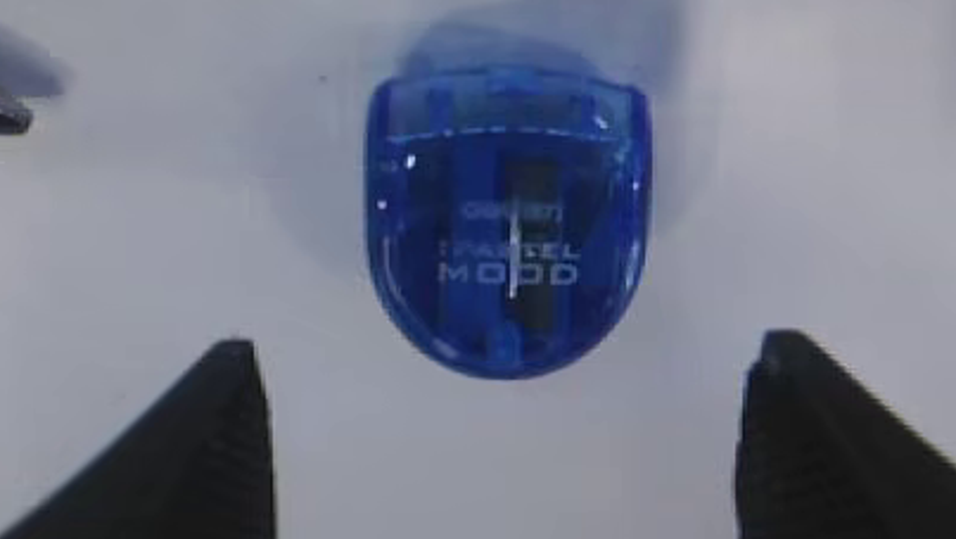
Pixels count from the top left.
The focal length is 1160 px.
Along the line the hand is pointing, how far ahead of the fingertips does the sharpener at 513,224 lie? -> 1.0 inches
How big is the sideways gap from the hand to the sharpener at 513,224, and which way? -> 0.1 inches right
